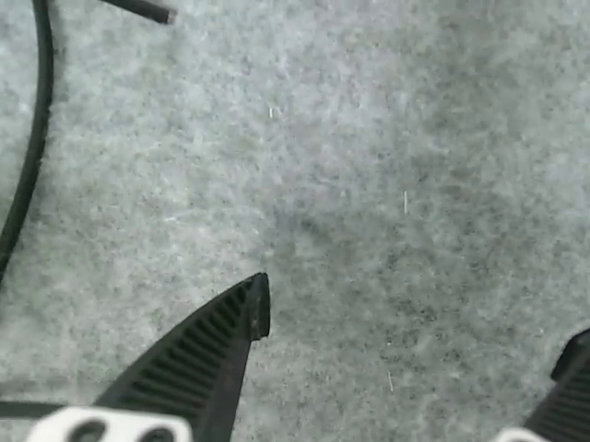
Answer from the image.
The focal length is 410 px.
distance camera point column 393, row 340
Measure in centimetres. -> Estimated at 13.8 cm.
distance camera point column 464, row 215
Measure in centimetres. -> Estimated at 13.8 cm.
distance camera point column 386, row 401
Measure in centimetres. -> Estimated at 13.9 cm.
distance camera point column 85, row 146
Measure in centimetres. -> Estimated at 13.0 cm.
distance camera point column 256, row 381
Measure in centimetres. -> Estimated at 13.7 cm.
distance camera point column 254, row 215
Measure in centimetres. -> Estimated at 13.4 cm.
